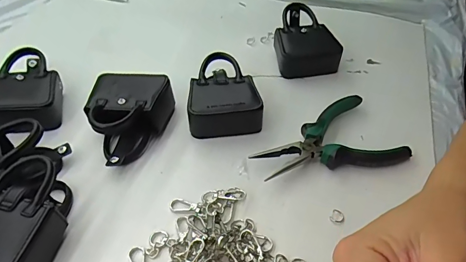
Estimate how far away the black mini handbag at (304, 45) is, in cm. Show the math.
Opposite edges: (301, 2), (301, 78)
Physical size across the view: about 9.8 cm
Size in the image = 78 - 2 = 76 px
Focal length: about 360 px
Distance = focal length * physical size / size in the image = 360 * 9.8 / 76 = 46.4 cm
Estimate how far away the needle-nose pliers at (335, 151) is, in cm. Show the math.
Opposite edges: (271, 174), (410, 157)
Physical size across the view: about 14.5 cm
Size in the image = sqrt((410 - 271)^2 + (174 - 157)^2) = 140 px
Distance = focal length * physical size / size in the image = 360 * 14.5 / 140 = 37.3 cm
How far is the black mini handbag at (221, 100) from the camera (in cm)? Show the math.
Opposite edges: (224, 52), (224, 137)
Physical size across the view: about 9.3 cm
Size in the image = 137 - 52 = 85 px
Distance = focal length * physical size / size in the image = 360 * 9.3 / 85 = 39.4 cm
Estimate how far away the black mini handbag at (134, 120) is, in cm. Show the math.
Opposite edges: (127, 73), (127, 164)
Physical size across the view: about 9.2 cm
Size in the image = 164 - 73 = 91 px
Distance = focal length * physical size / size in the image = 360 * 9.2 / 91 = 36.4 cm
